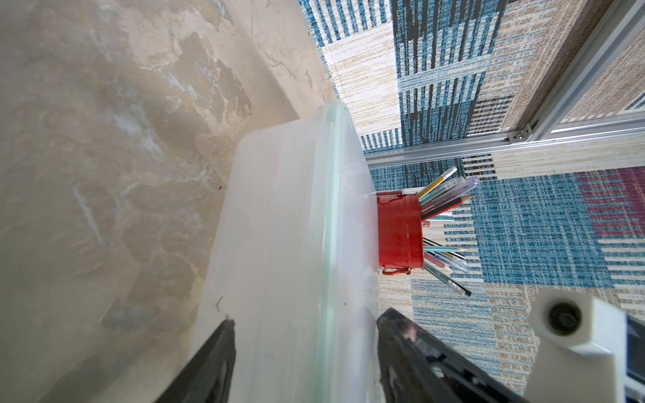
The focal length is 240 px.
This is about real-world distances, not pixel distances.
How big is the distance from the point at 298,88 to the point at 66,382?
256mm

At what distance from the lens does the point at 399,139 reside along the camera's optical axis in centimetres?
60.0

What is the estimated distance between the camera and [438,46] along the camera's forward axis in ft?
1.236

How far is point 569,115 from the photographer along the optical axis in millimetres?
502

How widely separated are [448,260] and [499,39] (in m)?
0.318

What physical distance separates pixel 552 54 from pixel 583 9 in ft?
0.213

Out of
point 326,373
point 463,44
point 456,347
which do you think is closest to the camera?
point 326,373

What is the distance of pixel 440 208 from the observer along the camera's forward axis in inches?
10.47

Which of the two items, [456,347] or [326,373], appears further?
[456,347]

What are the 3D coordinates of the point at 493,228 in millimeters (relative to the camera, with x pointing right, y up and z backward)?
(370, -54, -535)

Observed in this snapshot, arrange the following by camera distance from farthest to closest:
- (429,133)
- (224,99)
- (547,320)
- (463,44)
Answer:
1. (429,133)
2. (463,44)
3. (547,320)
4. (224,99)

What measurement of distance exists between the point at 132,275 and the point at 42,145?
0.050 metres

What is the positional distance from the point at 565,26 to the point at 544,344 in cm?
40.9

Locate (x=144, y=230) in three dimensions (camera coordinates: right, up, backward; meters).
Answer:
(-0.074, -0.011, -0.094)

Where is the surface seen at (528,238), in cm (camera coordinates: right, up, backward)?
(41.9, -7.0, -50.8)

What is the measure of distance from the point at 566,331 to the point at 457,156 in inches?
20.00

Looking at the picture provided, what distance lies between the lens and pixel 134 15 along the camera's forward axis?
3.70 inches

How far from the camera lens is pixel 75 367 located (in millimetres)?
71

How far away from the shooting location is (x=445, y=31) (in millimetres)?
355

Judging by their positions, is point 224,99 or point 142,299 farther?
point 224,99

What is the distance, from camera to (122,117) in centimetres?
8.7

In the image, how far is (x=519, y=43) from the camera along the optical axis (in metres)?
0.369
